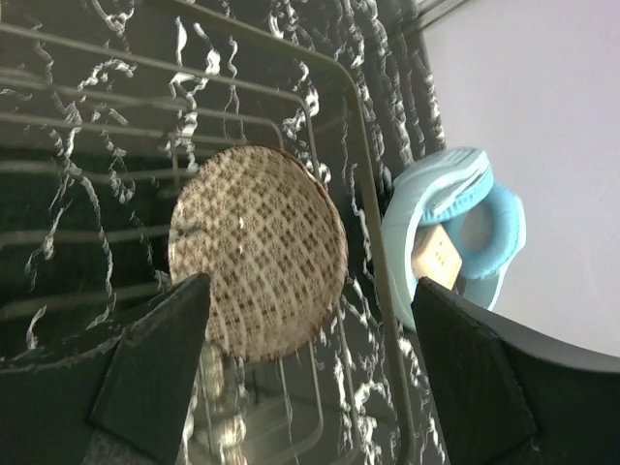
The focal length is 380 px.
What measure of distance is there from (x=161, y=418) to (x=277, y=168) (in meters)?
0.148

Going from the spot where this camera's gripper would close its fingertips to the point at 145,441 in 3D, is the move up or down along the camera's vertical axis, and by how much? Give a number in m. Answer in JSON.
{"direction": "down", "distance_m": 0.031}

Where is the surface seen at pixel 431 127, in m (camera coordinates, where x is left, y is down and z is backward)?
(-0.163, -0.151, -0.523)

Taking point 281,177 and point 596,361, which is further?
point 281,177

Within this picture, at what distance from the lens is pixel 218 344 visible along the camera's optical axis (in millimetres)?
213

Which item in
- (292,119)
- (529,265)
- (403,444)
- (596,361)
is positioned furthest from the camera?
(529,265)

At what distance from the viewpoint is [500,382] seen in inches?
3.11

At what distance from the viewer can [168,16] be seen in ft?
0.938

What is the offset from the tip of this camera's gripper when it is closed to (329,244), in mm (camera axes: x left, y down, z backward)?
(-11, -15, -72)

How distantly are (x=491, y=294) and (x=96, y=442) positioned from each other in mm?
448

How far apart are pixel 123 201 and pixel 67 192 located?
0.032 meters

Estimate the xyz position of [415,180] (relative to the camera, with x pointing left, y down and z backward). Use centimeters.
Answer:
(-10.1, -5.6, -38.0)

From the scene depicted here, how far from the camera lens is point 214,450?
0.852 feet

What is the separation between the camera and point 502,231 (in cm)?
41.7

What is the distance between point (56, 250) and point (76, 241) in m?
0.011

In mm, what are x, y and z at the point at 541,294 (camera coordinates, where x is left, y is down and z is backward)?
(-313, 79, -518)

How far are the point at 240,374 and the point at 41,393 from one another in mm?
238

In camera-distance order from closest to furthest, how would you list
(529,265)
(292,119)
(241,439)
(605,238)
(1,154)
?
(1,154), (241,439), (292,119), (605,238), (529,265)

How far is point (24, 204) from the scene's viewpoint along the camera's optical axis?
0.211 metres

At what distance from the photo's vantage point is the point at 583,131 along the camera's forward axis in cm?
46.5

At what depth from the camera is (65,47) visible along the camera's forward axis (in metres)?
0.237

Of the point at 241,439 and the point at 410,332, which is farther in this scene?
the point at 410,332

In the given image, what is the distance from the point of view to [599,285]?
470mm

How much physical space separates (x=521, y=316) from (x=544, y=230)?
0.128 metres

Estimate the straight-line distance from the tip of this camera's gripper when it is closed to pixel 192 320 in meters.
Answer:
0.046

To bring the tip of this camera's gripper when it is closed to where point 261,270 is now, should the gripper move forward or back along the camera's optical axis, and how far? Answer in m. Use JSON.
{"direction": "forward", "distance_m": 0.086}

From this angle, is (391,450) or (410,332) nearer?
(391,450)
